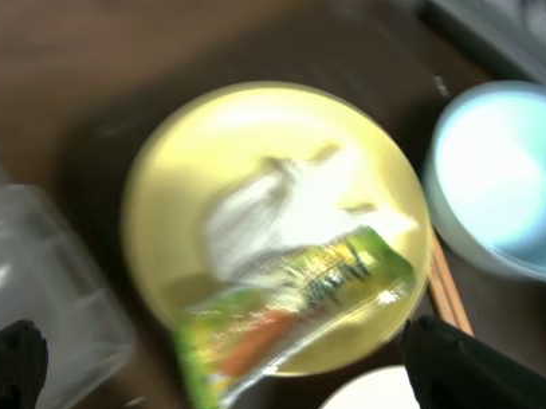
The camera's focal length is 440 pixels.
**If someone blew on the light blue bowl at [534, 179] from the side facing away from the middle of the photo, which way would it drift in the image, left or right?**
left

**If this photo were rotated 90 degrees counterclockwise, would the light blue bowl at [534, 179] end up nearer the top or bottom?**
top

